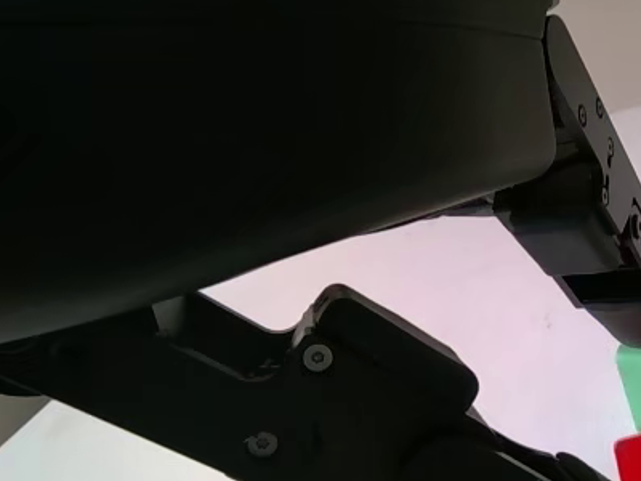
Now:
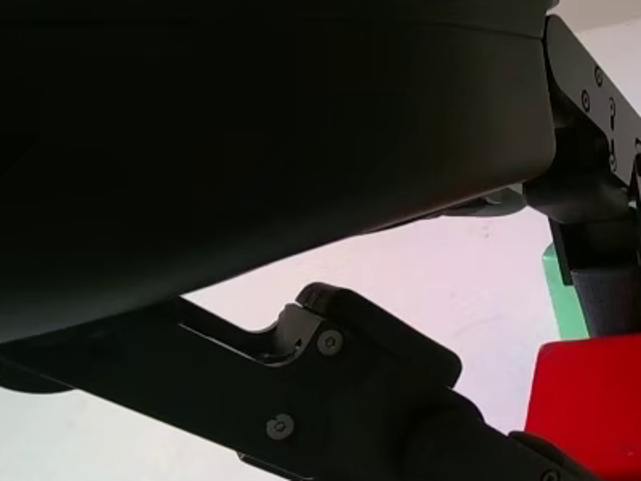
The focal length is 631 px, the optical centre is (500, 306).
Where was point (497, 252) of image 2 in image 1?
[561, 342]
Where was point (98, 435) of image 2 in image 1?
out of view
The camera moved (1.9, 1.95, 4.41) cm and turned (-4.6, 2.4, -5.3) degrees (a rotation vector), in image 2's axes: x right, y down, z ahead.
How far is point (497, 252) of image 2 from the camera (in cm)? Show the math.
Same point in image 1: (561, 342)
Lens distortion: small
With the camera's turn undone = (561, 342) rotated by (4.6, -2.4, 5.3) degrees = (533, 296)
Shift in y = 296 − 252 = 44 px
Pixels from centre = 296 − 306 = -10 px
Depth = (focal length × move down − pixels from centre × move ahead) ÷ shift = (631 × 1.95 − (-10) × 4.41) ÷ 44 = (1230.45 − (-44.1)) ÷ 44 = 1274.55 ÷ 44 = 29.0 cm
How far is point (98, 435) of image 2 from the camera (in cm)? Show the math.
Same point in image 1: out of view, so can't triangulate
Depth by eye ≈ 25.9 cm
